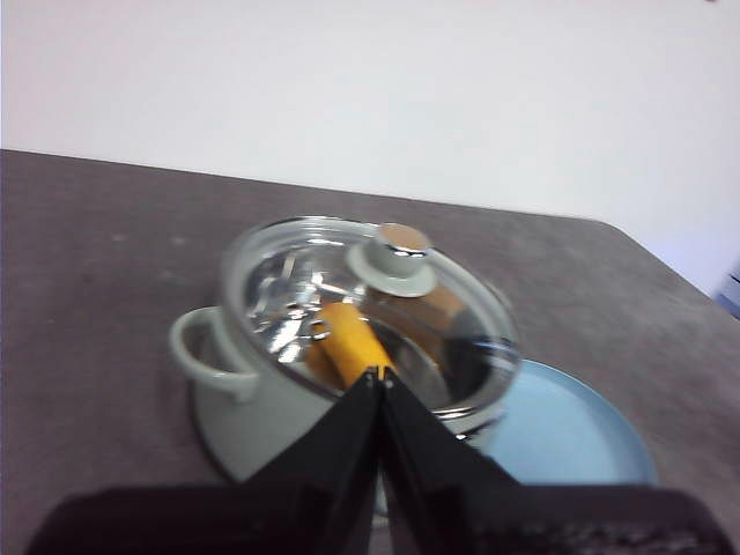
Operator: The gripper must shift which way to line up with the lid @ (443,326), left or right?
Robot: Right.
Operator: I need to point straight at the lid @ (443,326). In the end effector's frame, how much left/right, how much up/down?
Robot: Right 6.1 cm and down 14.3 cm.
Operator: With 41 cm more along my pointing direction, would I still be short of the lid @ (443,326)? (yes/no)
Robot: No.
